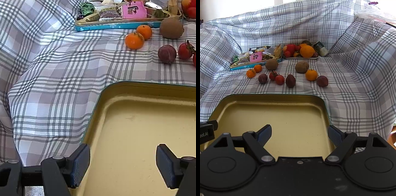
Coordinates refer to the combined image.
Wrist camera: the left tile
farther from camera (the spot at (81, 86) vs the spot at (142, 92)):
spot at (81, 86)
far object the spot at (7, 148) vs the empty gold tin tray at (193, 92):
spot at (7, 148)
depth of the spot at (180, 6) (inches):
21.5
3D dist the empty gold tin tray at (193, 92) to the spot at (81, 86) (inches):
7.7
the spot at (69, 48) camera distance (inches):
19.0
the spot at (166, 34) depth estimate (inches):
17.5
